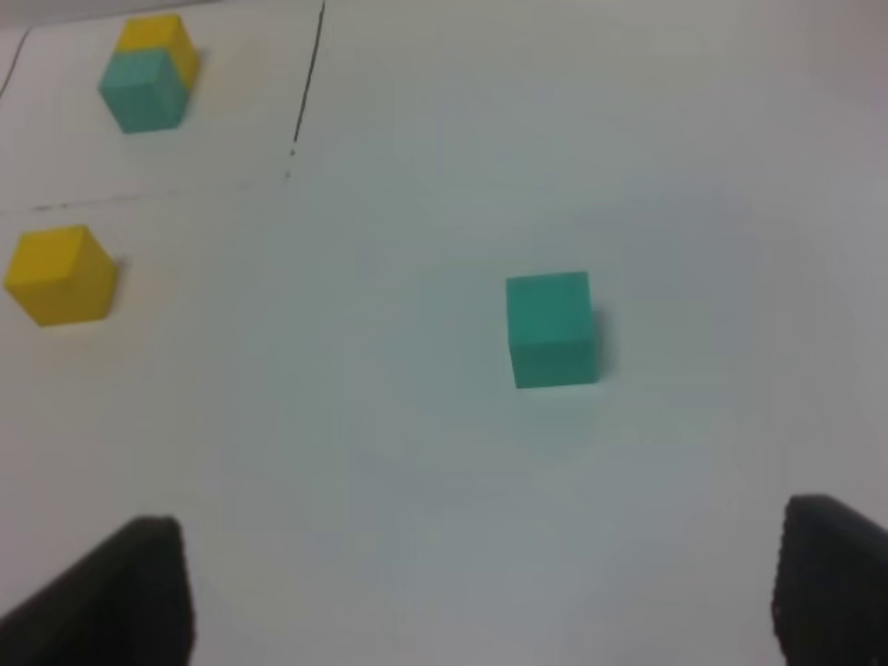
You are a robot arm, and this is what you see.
Gripper fingertips — closer to the yellow cube located at (60, 276) or the teal cube located at (552, 339)? teal cube
